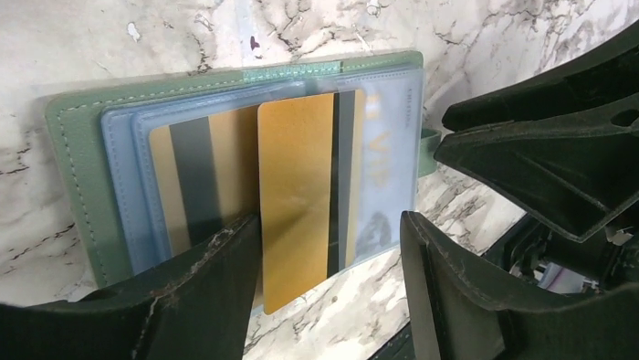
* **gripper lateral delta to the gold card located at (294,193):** Left by 1.4 centimeters.
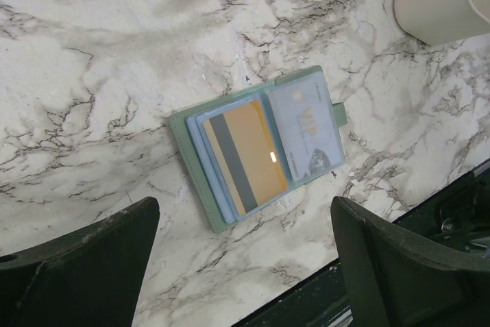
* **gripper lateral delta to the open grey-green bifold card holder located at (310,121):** Right by 5.4 centimeters.
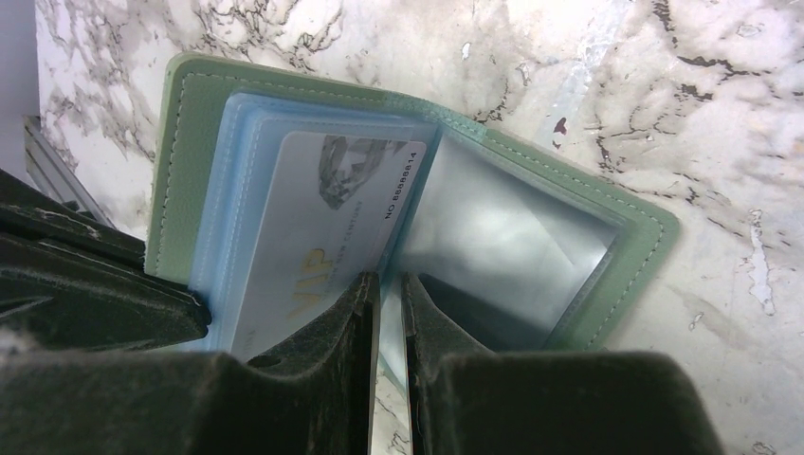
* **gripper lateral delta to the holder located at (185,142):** Left by 4.2 centimeters.
